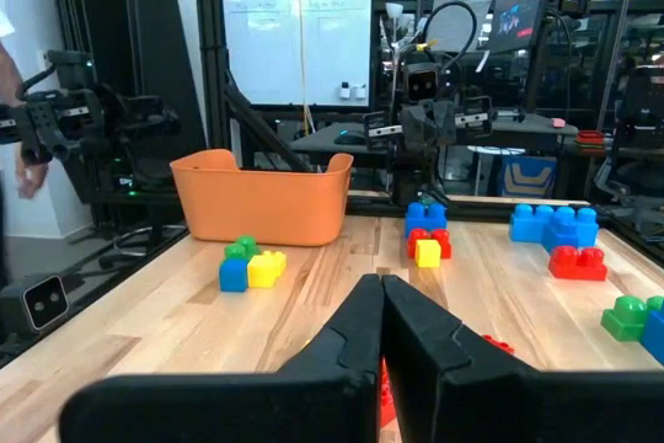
the blue two-stud block seen at <526, 222> how wide
Answer:
5.5 cm
Using depth, how far is the blue two-stud block seen at <526, 222> from the red block seen at <573, 265>?
Answer:
13.6 cm
